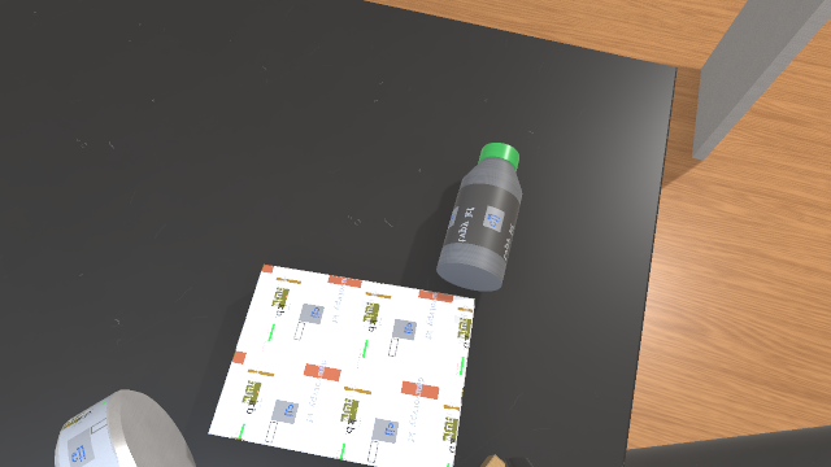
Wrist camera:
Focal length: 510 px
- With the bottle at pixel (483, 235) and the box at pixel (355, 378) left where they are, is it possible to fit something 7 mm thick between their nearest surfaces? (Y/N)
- Y
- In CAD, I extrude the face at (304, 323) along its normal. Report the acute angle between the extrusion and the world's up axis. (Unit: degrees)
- 0 deg
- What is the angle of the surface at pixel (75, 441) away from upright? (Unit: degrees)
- 66 deg
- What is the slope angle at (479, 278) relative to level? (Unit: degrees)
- 90 deg
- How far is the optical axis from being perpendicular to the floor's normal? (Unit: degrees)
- 65 deg
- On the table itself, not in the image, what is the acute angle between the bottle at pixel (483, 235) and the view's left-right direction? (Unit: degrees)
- 74 deg
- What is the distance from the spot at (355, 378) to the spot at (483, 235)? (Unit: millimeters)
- 125 mm
